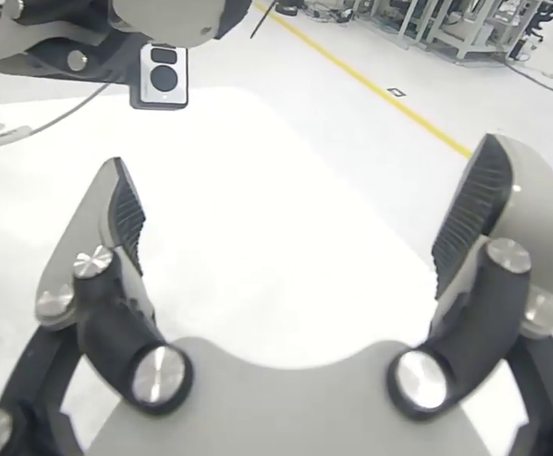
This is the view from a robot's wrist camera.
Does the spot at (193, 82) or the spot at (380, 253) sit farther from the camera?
the spot at (193, 82)

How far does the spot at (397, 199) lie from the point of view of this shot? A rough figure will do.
about 63 inches

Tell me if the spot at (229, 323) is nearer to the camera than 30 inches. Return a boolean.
true

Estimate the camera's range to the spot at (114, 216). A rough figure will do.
about 4 inches

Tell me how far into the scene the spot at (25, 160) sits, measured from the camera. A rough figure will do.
about 16 inches

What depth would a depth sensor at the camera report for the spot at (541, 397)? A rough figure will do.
about 3 inches

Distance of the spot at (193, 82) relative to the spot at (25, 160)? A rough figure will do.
about 67 inches

